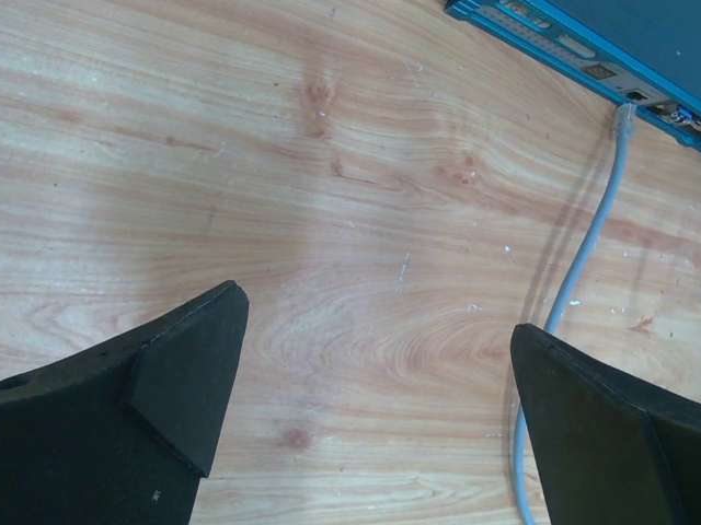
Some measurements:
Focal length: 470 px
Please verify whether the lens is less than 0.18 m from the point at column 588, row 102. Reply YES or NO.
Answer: NO
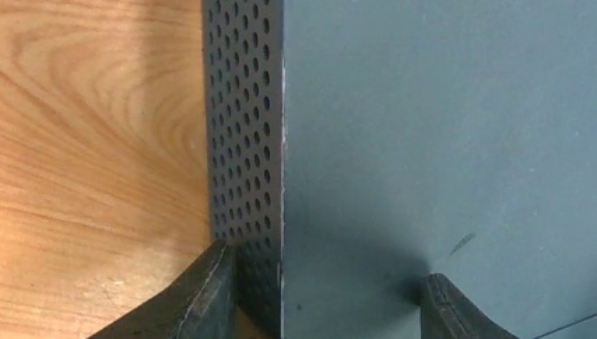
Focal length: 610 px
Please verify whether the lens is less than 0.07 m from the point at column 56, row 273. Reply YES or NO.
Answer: NO
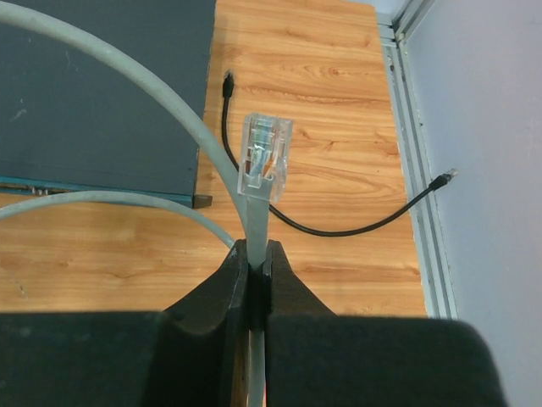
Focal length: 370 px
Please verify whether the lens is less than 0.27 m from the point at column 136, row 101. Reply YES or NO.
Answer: NO
